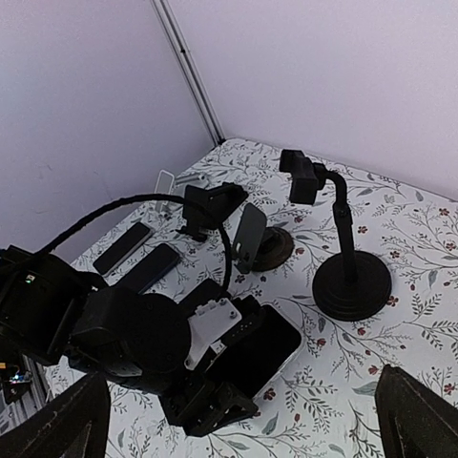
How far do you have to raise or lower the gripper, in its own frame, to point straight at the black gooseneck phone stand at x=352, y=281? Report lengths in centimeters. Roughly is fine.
16 cm down
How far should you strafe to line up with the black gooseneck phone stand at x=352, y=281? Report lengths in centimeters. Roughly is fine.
15 cm to the right
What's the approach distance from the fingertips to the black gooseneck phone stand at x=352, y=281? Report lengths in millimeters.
about 282 mm
